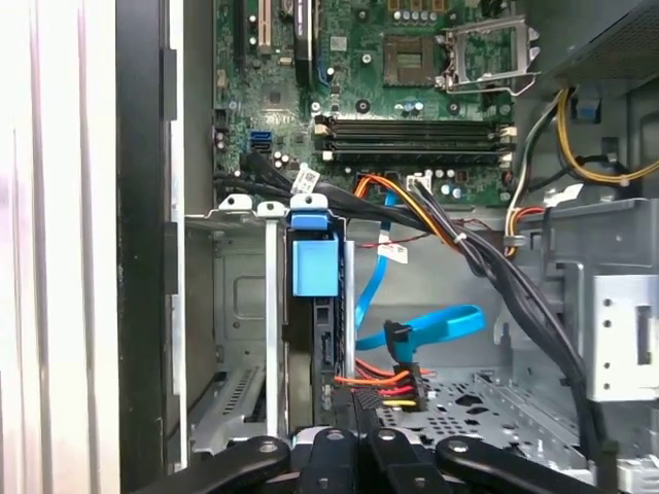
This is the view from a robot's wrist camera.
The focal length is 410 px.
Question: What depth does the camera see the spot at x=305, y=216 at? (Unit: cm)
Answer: 18.8 centimetres

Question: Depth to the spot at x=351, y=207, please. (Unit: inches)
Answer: 10.6 inches

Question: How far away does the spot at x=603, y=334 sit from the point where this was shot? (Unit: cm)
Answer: 19.2 centimetres

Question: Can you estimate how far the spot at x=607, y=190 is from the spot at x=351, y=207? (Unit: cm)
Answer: 21.7 centimetres

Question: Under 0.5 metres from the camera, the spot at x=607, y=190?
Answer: Yes

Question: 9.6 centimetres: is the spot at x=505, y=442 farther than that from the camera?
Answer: Yes

